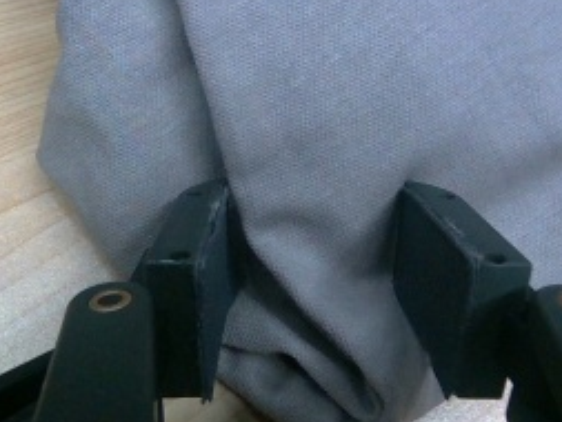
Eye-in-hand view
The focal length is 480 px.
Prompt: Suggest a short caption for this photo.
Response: Robot gripper at a rumpled fabric

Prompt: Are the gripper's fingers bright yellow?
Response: No, they're dark, close to black.

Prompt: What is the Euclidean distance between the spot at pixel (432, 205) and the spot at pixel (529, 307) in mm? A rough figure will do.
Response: about 23 mm

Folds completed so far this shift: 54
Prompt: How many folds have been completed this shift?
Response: 54 folds

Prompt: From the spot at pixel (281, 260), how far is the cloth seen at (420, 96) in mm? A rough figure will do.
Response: about 42 mm

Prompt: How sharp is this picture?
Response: It is rather soft and low in resolution, though the main shapes are still clear.

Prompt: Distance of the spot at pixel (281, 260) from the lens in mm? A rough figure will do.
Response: about 86 mm

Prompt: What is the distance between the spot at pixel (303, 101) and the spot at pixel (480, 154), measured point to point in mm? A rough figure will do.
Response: about 40 mm

